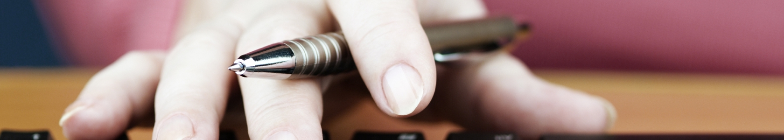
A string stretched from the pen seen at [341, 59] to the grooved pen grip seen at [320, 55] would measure 2.4 cm.
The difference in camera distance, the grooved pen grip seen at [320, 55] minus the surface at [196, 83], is -4.0 cm.
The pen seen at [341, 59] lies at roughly 25.4 cm from the camera.
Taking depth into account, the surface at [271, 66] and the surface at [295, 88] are 3.8 cm apart.
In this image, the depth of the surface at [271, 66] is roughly 21.4 cm.
